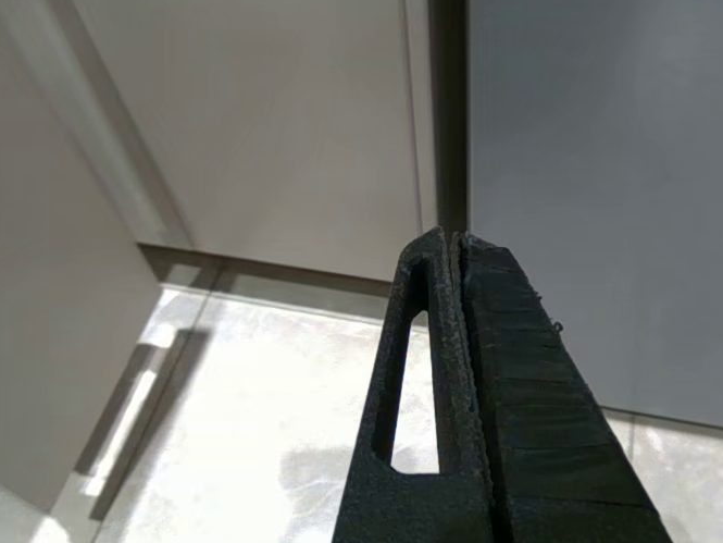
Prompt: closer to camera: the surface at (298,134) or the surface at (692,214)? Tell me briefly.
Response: The surface at (692,214).

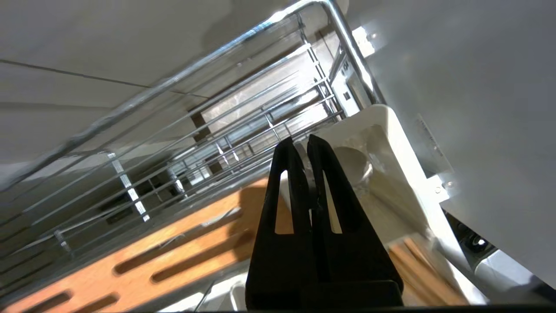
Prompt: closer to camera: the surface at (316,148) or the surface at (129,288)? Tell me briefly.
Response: The surface at (316,148).

